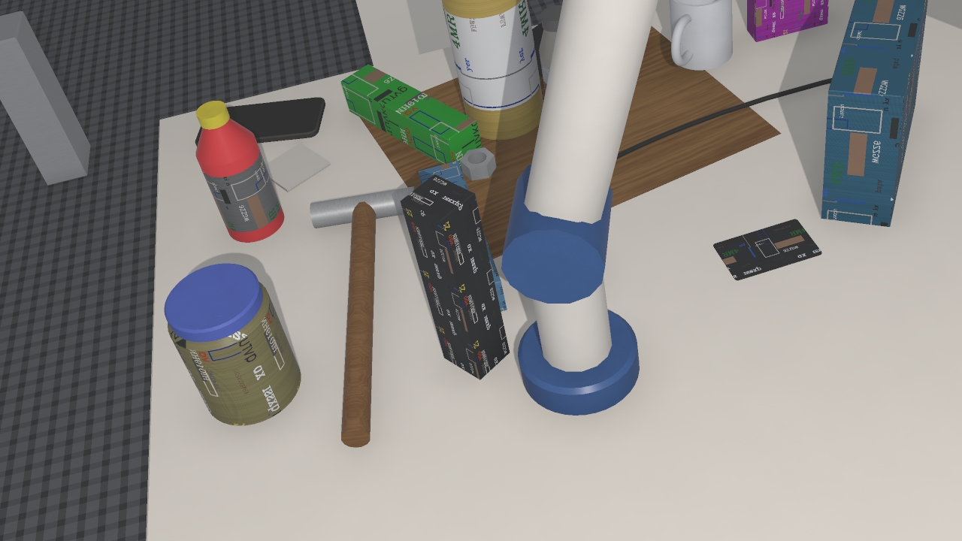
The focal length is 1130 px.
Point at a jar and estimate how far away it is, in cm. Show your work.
Location: (232, 343)
Endpoints: (196, 270), (270, 417)
Size in the image = √((270 − 196)² + (417 − 270)²) = 165 px
Real size ≈ 14.5 cm
Depth = focal length × real size / size in the image = 1130 × 14.5 / 165 = 99.3 cm
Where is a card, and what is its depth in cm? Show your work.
Location: (766, 249)
Endpoints: (724, 262), (809, 236)
Size in the image = √((809 − 724)² + (262 − 236)²) = 89 px
Real size ≈ 8.6 cm
Depth = focal length × real size / size in the image = 1130 × 8.6 / 89 = 109.2 cm
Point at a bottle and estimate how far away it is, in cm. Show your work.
Location: (237, 175)
Endpoints: (208, 102), (261, 239)
Size in the image = √((261 − 208)² + (239 − 102)²) = 147 px
Real size ≈ 15.6 cm
Depth = focal length × real size / size in the image = 1130 × 15.6 / 147 = 119.9 cm
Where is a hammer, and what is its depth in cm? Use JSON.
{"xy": [359, 299], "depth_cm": 106.4}
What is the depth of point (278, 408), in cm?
100.2
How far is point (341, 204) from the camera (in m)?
1.171
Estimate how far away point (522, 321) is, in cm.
104.5
